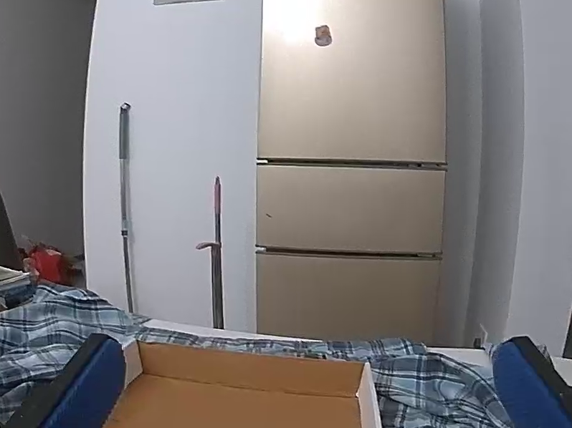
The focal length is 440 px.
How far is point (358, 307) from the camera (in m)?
1.216
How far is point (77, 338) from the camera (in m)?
0.459
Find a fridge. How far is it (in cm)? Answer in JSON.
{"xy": [353, 64], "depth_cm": 114.9}
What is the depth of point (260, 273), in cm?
124.3
